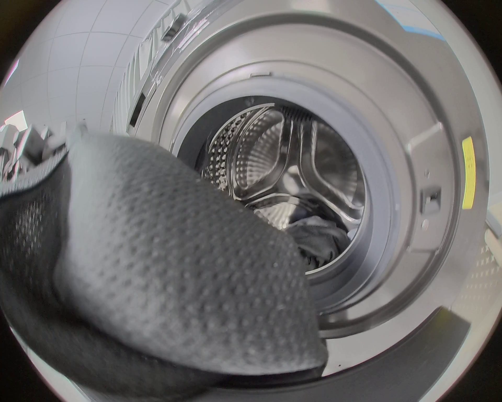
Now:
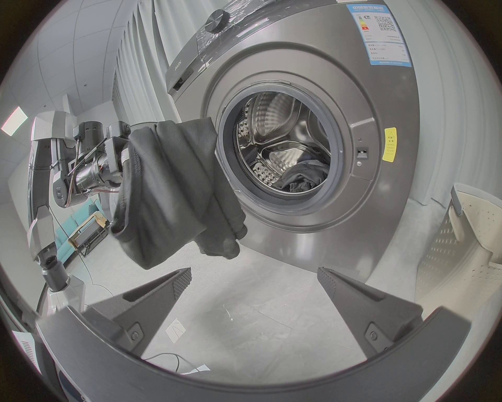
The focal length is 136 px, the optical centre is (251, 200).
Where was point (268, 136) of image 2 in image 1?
[252, 190]
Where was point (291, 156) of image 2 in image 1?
[281, 213]
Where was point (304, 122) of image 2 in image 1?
[295, 168]
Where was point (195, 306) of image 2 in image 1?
out of view
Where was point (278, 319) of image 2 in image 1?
out of view
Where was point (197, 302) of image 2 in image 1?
out of view
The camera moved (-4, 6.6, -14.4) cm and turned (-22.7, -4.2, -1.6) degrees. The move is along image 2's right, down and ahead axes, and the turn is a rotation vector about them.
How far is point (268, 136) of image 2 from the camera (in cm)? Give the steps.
In image 1: (252, 190)
Lens distortion: small
Without the rotation = (252, 190) rotated by (22.7, 4.2, 1.6) degrees = (264, 131)
Disparity in y = 131 − 136 = -5 px, too small to triangulate
Depth by eye ≈ 58.6 cm
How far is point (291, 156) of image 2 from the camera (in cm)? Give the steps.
In image 1: (281, 213)
Lens distortion: small
Without the rotation = (281, 213) rotated by (22.7, 4.2, 1.6) degrees = (294, 159)
Disparity in x = 294 − 291 = 3 px, too small to triangulate
Depth by eye ≈ 57.8 cm
